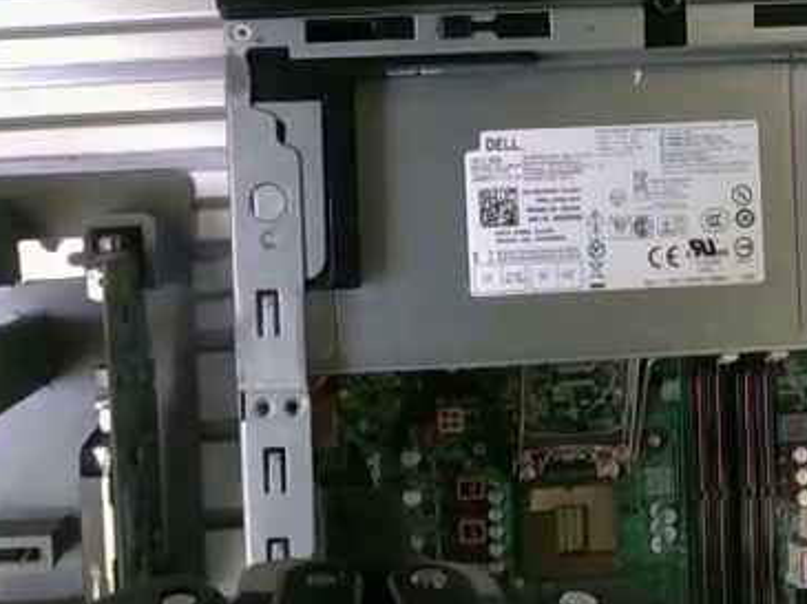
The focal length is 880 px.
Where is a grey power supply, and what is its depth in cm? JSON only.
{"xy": [582, 224], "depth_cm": 22.7}
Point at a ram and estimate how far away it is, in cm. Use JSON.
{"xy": [122, 412], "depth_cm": 31.0}
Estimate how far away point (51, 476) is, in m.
0.374
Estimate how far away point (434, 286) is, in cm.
22.6
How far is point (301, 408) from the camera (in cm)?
21.1
